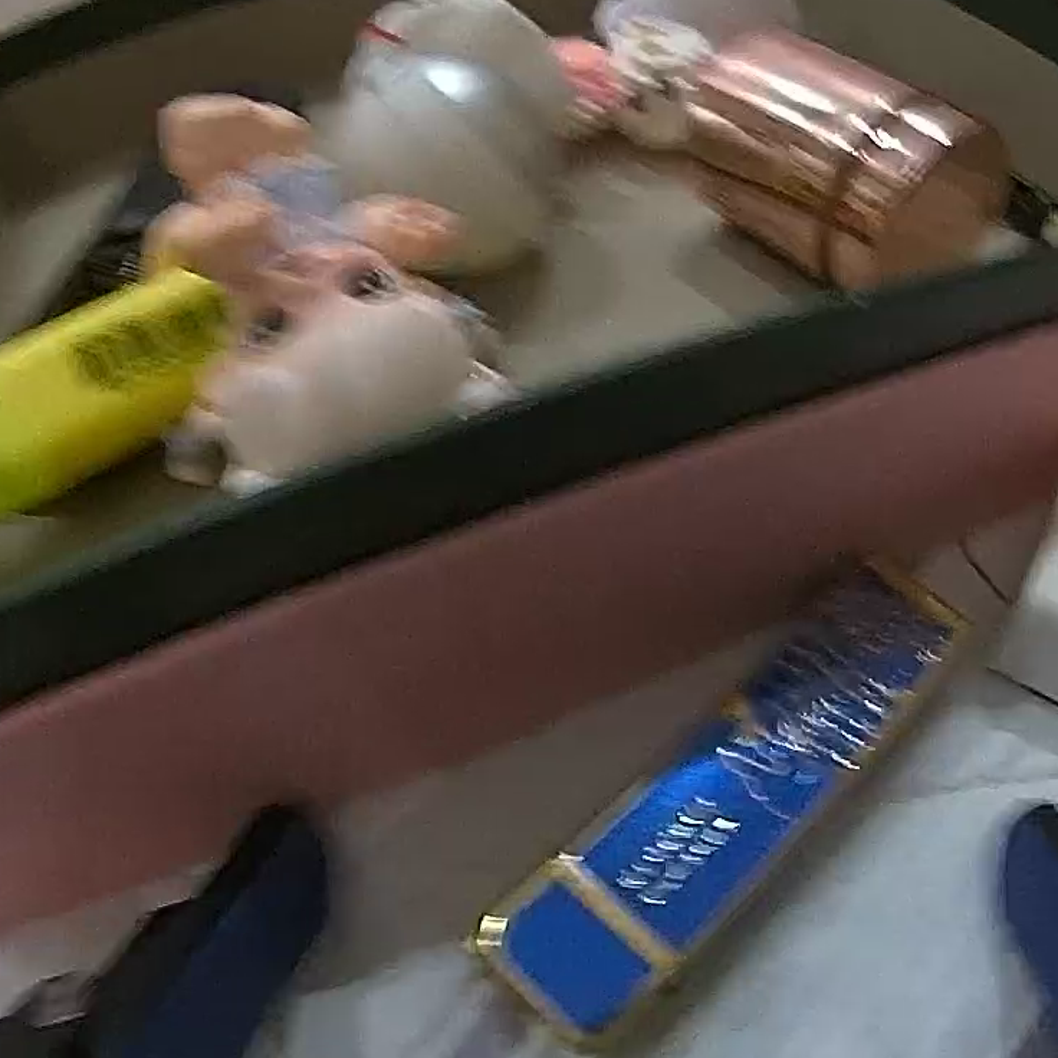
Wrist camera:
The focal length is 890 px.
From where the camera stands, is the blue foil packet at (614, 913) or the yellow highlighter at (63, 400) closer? the blue foil packet
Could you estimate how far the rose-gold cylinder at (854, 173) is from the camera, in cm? 14.5 cm
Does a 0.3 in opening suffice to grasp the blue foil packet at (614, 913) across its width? no
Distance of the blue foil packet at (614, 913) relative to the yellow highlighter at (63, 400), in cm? 11.5 cm
